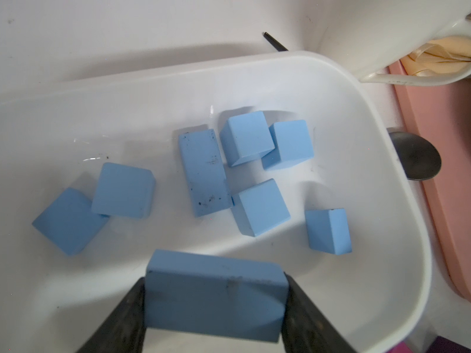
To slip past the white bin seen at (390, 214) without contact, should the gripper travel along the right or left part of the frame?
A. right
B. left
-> B.
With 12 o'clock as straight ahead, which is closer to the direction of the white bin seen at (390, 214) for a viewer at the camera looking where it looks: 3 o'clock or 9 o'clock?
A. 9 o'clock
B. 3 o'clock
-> B.
